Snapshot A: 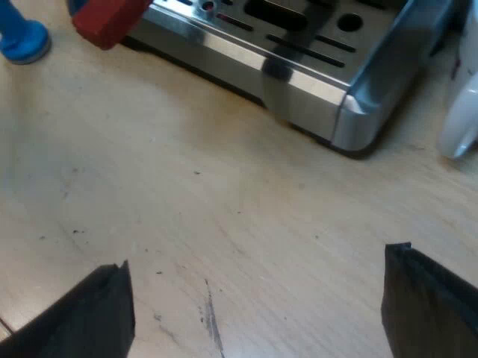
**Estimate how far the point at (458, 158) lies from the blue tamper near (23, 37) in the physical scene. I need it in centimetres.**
40.9 centimeters

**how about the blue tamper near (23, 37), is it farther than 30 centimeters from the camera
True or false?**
True

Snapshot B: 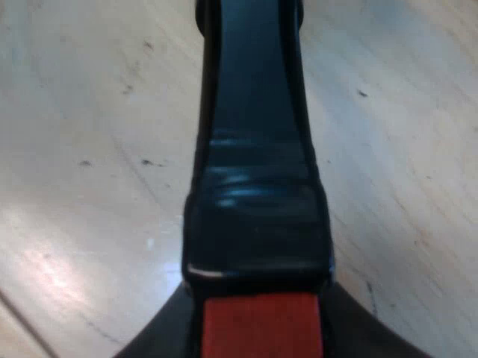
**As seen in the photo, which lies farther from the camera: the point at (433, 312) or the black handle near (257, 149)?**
The point at (433, 312)

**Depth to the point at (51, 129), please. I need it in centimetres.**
21.5 centimeters

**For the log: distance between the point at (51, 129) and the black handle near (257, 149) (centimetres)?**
16.1 centimeters

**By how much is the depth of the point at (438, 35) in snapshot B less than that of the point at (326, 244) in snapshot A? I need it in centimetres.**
9.2 centimeters

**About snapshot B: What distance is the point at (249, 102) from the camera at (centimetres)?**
9.1 centimeters

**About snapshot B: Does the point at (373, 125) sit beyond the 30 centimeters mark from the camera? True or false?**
False

